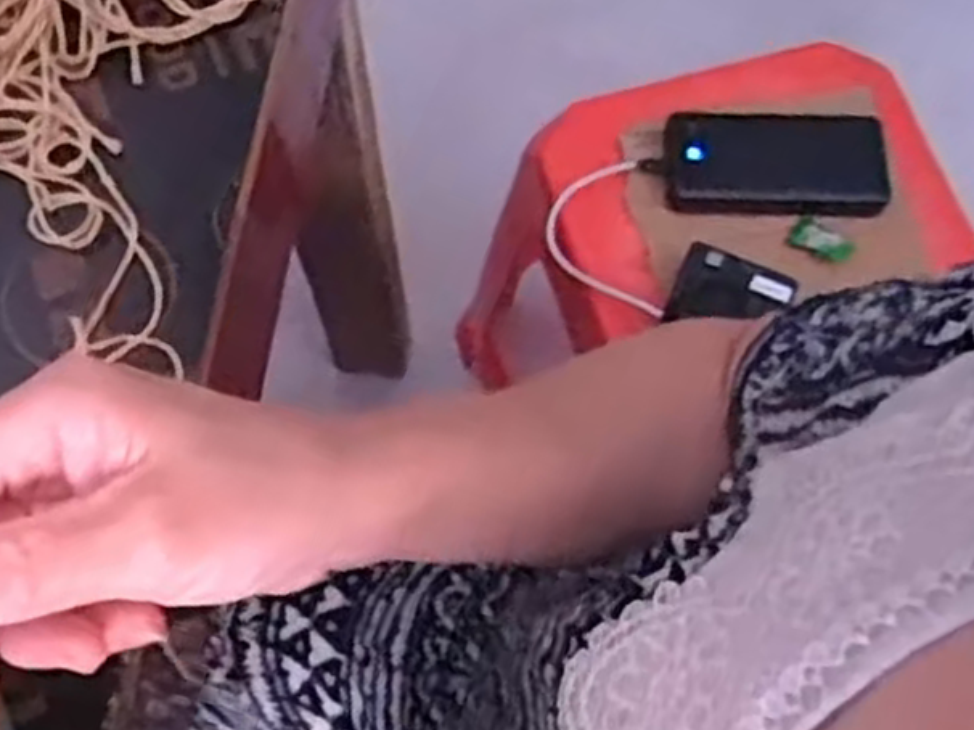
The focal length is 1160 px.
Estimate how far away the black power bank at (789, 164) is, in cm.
82.6
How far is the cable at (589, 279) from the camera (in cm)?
82.6
